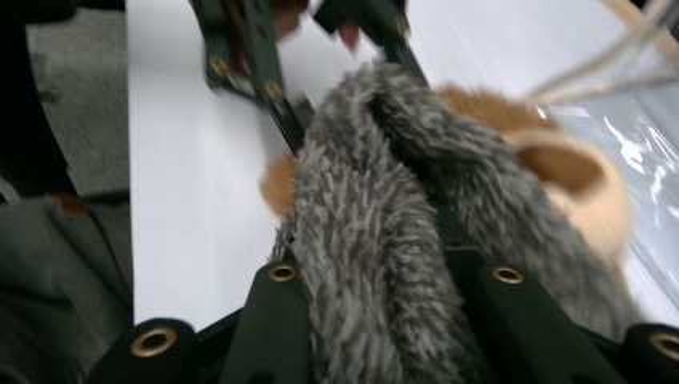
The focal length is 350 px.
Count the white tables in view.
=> One white table.
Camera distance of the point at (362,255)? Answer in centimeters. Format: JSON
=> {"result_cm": 7.0}
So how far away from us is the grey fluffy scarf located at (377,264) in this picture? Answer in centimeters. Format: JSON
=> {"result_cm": 7.1}
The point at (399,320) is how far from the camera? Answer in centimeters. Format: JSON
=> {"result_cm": 6.6}
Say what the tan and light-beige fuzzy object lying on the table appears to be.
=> It appears to be a plush stuffed toy.
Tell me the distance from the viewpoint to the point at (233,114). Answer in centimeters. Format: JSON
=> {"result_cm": 25.5}
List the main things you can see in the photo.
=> There is a grey furry piece of fabric, a brown plush toy, black gripper parts, clear plastic, a white table, part of a person's hand and some dark clothing.
